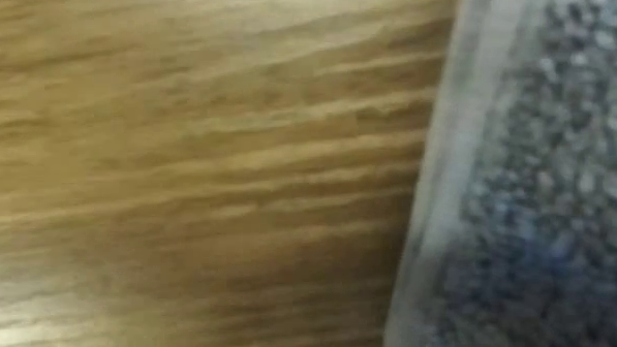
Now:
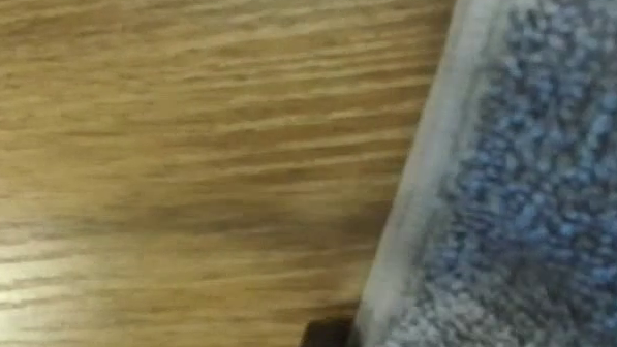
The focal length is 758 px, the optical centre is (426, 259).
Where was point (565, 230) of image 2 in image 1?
moved
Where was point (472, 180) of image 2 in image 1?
moved
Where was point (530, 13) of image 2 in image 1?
moved
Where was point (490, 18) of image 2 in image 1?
moved
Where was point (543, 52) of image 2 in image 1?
moved
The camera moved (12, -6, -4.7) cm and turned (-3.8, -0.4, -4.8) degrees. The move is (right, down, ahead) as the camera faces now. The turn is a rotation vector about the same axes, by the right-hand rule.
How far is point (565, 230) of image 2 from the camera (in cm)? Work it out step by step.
In image 1: it moved, so can't triangulate
Estimated depth ≈ 13.9 cm
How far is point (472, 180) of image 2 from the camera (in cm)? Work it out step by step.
In image 1: it moved, so can't triangulate
Estimated depth ≈ 14.0 cm
